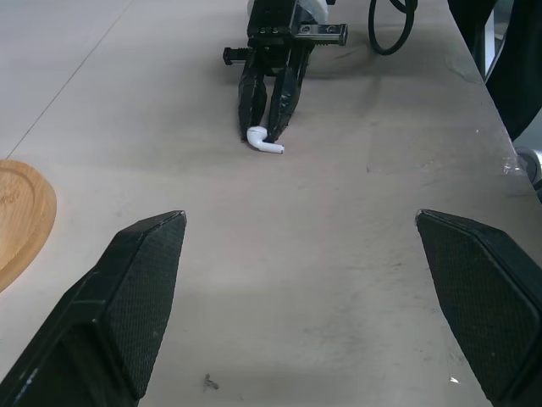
Q: In this photo, does the earbud lie less than 11 centimeters from the point the shot was taken from? True or false?
A: false
Q: What distance separates point (455, 288) from the camera?
A: 8.0 centimeters
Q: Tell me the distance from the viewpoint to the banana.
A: not visible
